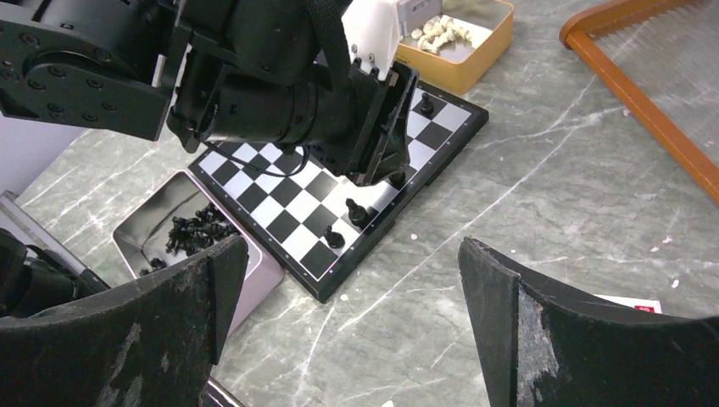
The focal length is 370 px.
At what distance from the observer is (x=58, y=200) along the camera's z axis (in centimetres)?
56.5

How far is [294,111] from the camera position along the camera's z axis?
0.231 m

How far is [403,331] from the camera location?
0.342 m

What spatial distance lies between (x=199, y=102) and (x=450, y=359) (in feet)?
0.922

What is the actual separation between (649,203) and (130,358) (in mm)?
412

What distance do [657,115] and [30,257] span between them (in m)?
0.740

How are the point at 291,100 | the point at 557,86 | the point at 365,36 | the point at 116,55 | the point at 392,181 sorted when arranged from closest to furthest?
the point at 116,55 < the point at 291,100 < the point at 365,36 < the point at 392,181 < the point at 557,86

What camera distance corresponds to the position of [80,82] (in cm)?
16.5

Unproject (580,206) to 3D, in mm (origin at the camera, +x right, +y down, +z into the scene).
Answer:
(209, 5, 356)

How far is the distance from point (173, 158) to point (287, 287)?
29.5 centimetres

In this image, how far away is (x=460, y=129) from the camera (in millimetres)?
415

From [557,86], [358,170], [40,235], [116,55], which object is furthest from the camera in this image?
[40,235]

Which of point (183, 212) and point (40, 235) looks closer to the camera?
point (183, 212)

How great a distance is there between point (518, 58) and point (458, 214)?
232 millimetres

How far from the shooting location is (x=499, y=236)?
0.362 metres

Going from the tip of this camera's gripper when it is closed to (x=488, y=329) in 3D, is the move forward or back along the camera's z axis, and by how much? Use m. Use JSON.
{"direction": "back", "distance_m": 0.035}

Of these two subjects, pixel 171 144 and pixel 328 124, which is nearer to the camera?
pixel 328 124

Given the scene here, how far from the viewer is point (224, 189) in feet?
1.523

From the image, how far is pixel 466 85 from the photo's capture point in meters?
0.452

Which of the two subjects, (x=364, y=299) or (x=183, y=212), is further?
(x=183, y=212)

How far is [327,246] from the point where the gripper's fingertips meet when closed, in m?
0.242

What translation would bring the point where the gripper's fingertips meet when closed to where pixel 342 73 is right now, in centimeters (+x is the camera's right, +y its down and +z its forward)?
(-0.8, -9.4, 6.7)

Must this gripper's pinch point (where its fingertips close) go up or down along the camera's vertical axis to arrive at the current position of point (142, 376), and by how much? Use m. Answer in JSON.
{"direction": "down", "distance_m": 0.020}

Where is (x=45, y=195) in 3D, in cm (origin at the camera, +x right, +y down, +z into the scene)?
(-51.1, -1.0, 57.9)

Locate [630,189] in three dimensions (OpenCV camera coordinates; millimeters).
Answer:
(255, -12, 352)

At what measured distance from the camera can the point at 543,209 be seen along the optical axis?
364 mm

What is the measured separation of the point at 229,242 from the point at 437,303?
0.838 feet
